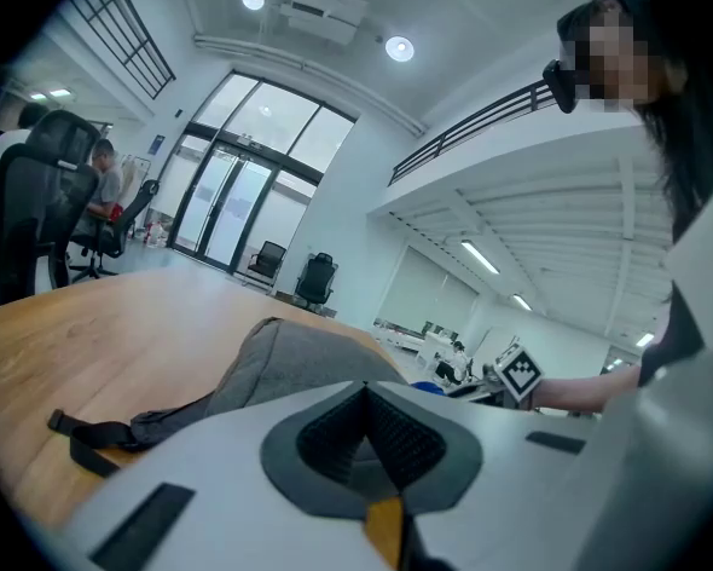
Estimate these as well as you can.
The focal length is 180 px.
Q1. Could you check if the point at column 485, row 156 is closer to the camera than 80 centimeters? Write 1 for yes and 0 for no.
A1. 0

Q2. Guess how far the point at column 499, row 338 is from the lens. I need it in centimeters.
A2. 484.7 centimeters

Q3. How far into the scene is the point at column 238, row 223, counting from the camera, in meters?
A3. 3.375 meters

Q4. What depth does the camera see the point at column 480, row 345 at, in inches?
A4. 208.5 inches

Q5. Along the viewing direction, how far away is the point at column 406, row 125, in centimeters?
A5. 344.8 centimeters

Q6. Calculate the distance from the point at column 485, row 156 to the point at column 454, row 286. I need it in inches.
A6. 167.6 inches

